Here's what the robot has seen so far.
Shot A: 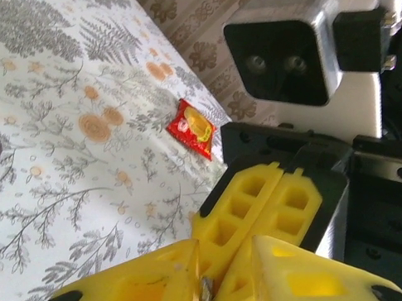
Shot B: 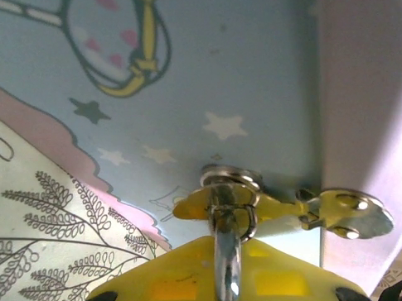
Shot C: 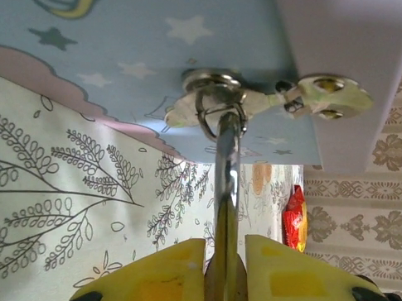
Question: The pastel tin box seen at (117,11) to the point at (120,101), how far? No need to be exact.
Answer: 4 cm.

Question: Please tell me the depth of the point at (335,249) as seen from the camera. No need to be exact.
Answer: 60 cm.

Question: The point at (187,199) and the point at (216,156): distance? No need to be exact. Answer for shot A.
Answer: 14 cm.

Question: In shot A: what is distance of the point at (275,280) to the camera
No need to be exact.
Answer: 7 cm.

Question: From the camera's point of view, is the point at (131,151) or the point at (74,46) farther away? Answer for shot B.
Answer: The point at (131,151).

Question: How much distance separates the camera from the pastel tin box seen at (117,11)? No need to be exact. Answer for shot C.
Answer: 4 cm.

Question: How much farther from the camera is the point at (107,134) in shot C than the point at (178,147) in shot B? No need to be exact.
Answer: 4 cm.

